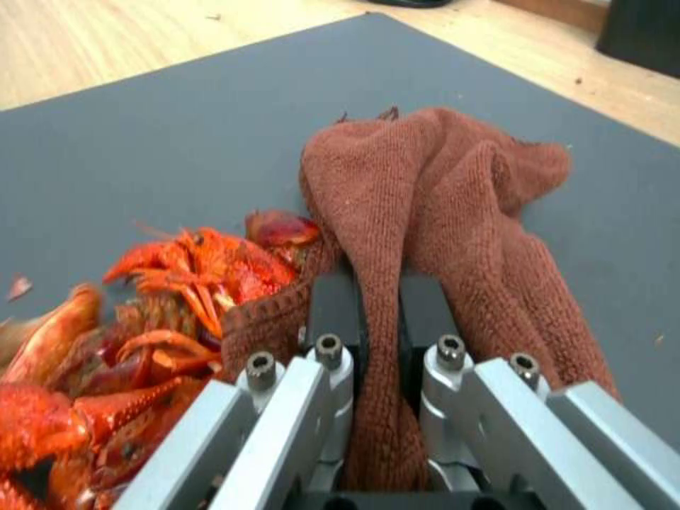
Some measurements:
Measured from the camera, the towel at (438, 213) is 0.146 m away.
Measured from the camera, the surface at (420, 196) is 0.153 m away.
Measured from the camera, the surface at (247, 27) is 0.357 m away.
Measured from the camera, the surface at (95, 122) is 0.233 m away.
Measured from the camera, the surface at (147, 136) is 0.225 m away.
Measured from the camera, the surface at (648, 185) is 0.212 m away.
